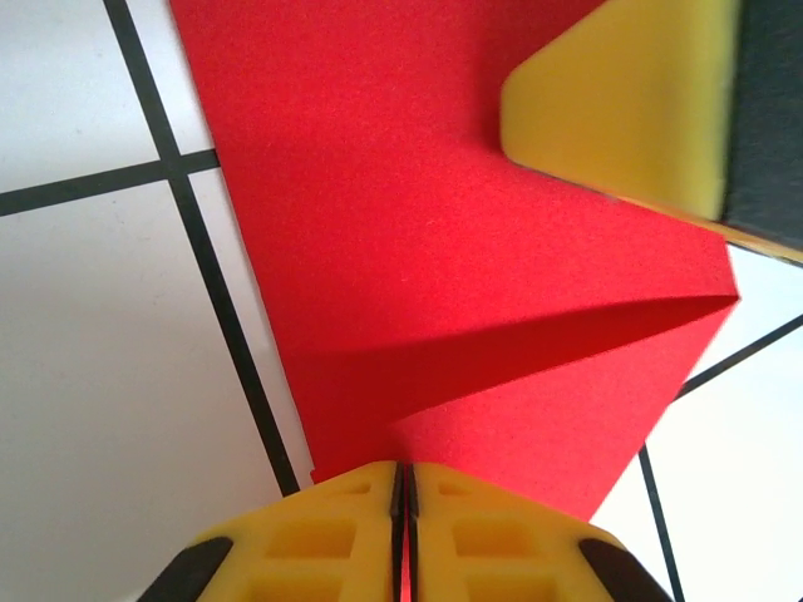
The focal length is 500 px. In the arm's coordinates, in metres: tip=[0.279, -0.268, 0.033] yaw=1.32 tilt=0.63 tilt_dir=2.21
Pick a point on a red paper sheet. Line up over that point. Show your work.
Red paper sheet: pixel (494, 320)
Going straight down, the gripper lands at: (363, 452)
Gap right in the image ≈ 0.034 m
Gap up in the image ≈ 0.030 m
Image right, in the arm's axes = (cos(yaw), sin(yaw)) = (cos(1.32), sin(1.32)) = (0.248, 0.969)
Image up, in the arm's axes = (-sin(yaw), cos(yaw)) = (-0.969, 0.248)
Move = gap right × image right + gap up × image up = 0.034 × (0.248, 0.969) + 0.030 × (-0.969, 0.248) = (-0.021, 0.040) m
New position = tip + move = (0.279, -0.268) + (-0.021, 0.040) = (0.258, -0.228) m
Length of the move = √((-0.021)² + 0.040²) = 0.045 m
Lined up already (within 0.02 m)? 0.045 ≥ 0.02, so no
